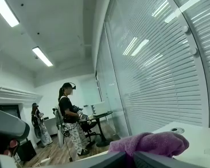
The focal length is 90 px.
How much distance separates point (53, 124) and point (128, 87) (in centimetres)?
445.2

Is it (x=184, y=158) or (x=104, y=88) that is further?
(x=104, y=88)

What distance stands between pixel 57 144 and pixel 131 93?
11.005 ft

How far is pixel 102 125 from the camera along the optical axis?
134.50 inches

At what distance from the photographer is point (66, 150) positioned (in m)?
2.002

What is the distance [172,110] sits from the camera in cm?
37.8

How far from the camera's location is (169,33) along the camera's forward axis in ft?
1.205

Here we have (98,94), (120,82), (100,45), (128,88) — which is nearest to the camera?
(128,88)

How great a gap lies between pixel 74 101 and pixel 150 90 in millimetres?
4140

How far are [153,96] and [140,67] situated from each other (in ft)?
0.877

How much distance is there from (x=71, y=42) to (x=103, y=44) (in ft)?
7.322

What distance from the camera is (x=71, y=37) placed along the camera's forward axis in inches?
126.98

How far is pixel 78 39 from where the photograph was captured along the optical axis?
11.186 feet

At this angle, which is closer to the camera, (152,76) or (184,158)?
(184,158)

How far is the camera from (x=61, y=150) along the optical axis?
2063mm

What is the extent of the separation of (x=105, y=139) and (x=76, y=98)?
281.4cm

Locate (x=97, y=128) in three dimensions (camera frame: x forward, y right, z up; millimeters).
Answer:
(3000, -351, -1607)

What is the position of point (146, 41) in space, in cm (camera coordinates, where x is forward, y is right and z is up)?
(57.4, 27.1, 31.9)

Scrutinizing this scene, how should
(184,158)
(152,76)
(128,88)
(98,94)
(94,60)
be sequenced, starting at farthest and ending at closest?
(98,94) → (94,60) → (128,88) → (152,76) → (184,158)

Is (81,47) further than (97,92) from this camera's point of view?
No

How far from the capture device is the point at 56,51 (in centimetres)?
371.5

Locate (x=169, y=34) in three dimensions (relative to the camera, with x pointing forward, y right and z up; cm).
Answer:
(36.7, 31.0, 28.7)

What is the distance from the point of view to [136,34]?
676 mm
